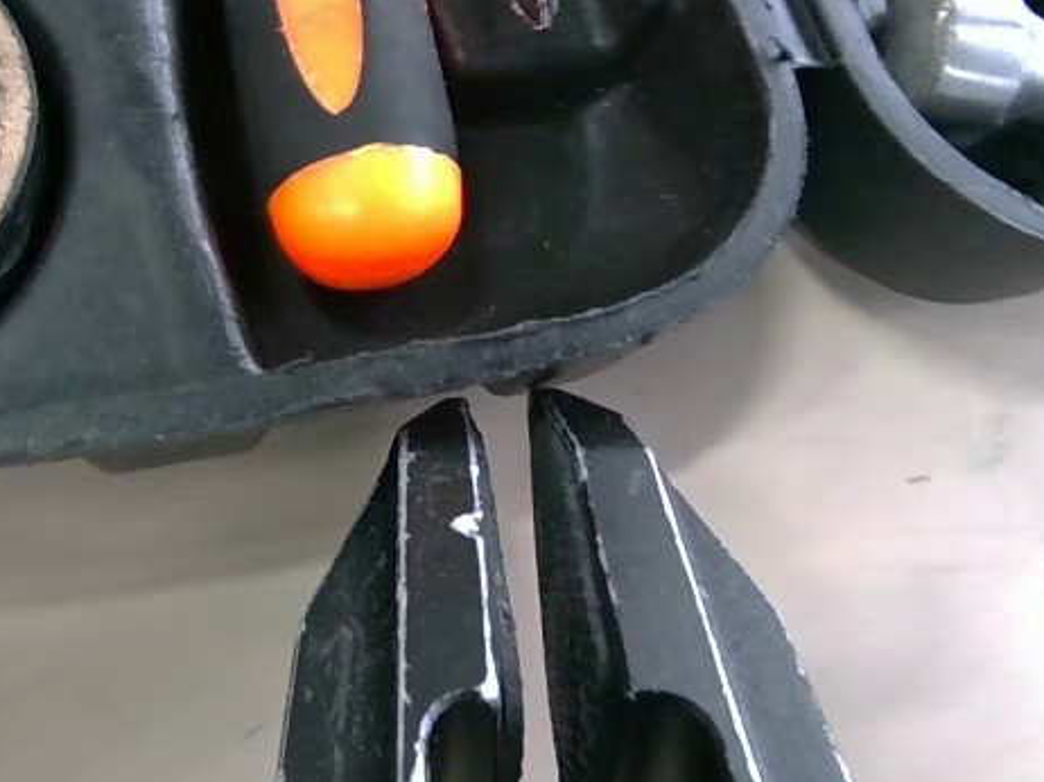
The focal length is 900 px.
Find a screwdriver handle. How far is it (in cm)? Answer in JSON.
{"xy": [331, 39], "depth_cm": 10.0}
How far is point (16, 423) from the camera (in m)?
0.081
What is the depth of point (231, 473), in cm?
10.1
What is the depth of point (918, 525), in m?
0.105
